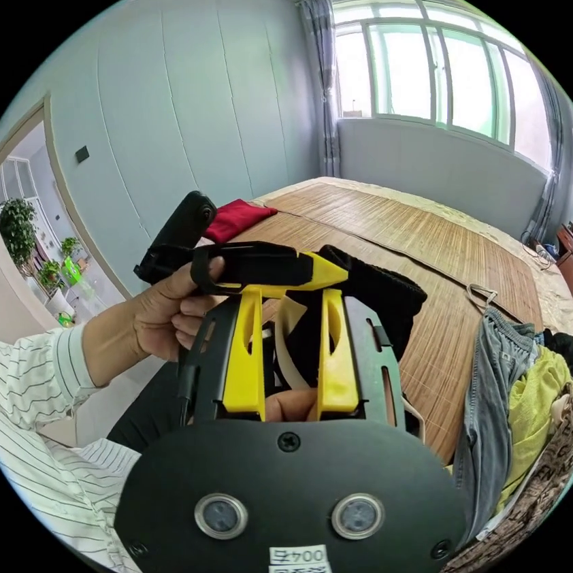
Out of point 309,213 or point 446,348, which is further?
point 309,213

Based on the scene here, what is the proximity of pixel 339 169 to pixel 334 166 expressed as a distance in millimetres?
109

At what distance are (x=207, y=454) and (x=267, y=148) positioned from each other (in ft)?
8.881

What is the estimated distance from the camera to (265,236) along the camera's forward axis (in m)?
1.010

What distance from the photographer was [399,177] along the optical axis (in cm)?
201.6

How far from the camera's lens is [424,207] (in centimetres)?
118.5

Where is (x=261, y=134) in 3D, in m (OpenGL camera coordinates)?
(-0.314, 1.861, -1.898)

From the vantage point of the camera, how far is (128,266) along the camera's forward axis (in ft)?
4.978

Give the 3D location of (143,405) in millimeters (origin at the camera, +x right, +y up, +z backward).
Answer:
(-383, -306, -355)

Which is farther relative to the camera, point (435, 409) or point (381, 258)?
point (381, 258)

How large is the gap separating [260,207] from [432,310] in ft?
3.733

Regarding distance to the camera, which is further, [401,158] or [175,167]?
[401,158]

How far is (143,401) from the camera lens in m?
0.365

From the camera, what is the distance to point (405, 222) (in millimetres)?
1017

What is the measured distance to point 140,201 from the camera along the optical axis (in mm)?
1367

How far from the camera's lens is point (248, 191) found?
218.6 cm

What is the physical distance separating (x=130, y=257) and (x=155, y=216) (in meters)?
0.478

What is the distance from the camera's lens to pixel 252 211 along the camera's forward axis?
116.1 centimetres

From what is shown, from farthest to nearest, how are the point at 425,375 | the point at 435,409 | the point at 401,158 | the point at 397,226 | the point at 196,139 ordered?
the point at 401,158
the point at 196,139
the point at 397,226
the point at 425,375
the point at 435,409

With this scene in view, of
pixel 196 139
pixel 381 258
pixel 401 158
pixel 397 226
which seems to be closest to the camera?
pixel 381 258

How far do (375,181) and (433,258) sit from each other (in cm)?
212.2

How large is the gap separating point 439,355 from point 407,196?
58.80 inches

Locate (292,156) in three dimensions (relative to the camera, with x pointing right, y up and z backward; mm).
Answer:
(70, 1850, -2363)
